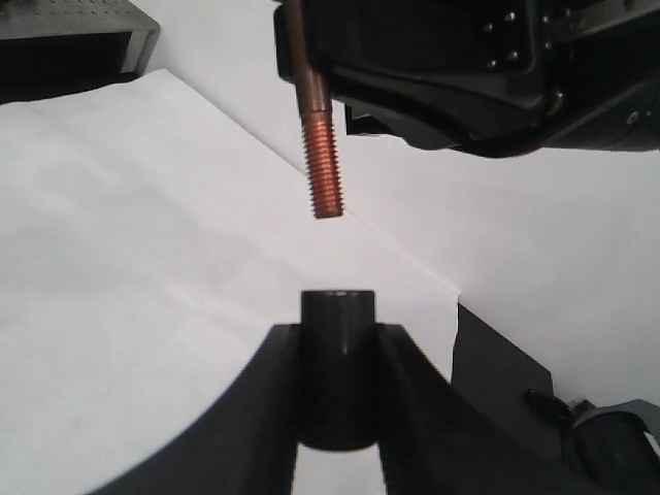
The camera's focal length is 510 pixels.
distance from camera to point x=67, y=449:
13.4 in
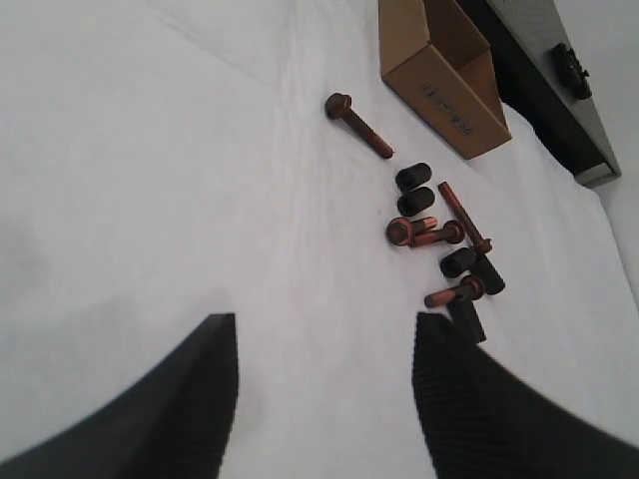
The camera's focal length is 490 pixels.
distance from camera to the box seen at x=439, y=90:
17.6 in
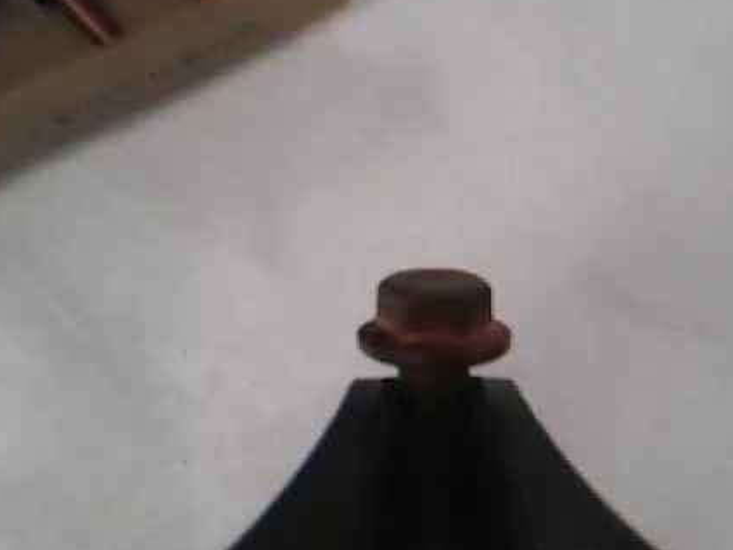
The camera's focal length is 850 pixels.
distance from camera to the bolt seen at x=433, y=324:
4.3 in
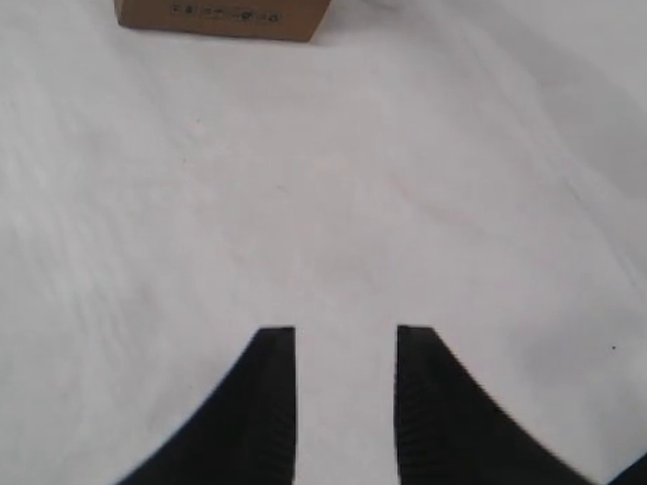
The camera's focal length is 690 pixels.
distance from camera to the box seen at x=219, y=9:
18.9 in
